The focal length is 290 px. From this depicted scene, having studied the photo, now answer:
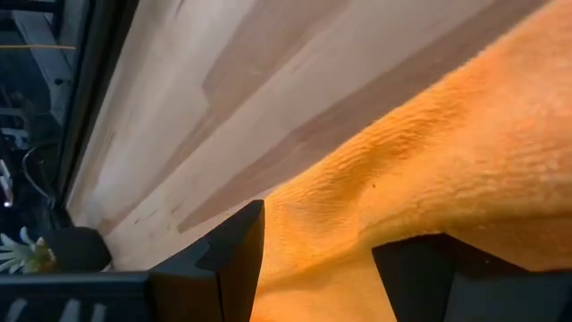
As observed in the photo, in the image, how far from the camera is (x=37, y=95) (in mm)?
2667

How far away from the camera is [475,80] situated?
8.3 centimetres

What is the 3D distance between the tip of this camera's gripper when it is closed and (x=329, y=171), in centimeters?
1.8

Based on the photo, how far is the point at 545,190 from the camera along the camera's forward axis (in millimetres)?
78

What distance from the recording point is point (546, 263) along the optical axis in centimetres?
8.5

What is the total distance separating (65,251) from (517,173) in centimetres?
48.4

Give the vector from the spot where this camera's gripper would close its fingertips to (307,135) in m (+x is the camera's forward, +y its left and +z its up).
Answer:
(0.021, 0.003, 0.030)

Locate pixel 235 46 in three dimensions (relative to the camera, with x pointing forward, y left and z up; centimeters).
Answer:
(14.2, 2.7, 5.7)

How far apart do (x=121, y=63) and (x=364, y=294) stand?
9.19 inches

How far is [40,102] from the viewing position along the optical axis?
267.6cm

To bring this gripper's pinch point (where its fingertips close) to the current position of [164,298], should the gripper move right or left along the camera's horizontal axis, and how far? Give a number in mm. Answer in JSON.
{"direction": "left", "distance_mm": 27}

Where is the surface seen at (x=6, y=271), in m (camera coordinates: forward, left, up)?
(0.358, 0.354, -0.136)

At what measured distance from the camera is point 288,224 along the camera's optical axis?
0.14 m

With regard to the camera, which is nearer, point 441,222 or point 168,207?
point 441,222

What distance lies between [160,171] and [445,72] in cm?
21.4

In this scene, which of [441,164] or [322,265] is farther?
[322,265]

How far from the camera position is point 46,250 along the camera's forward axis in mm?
371

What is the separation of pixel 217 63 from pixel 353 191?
98 mm

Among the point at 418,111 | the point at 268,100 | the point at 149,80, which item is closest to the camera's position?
the point at 418,111

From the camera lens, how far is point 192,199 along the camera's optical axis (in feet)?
0.70

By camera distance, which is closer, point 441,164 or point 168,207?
point 441,164

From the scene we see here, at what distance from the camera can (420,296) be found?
70 millimetres

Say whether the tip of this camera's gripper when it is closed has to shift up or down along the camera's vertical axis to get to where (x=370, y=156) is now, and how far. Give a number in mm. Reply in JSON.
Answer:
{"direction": "up", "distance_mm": 21}

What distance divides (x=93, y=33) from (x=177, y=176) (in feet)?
0.38

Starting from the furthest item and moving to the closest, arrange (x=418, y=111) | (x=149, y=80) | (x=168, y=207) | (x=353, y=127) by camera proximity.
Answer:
(x=168, y=207) → (x=149, y=80) → (x=353, y=127) → (x=418, y=111)

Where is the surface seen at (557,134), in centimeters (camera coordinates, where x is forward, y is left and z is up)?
(7.4, -6.9, 0.7)

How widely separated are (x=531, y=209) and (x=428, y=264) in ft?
0.13
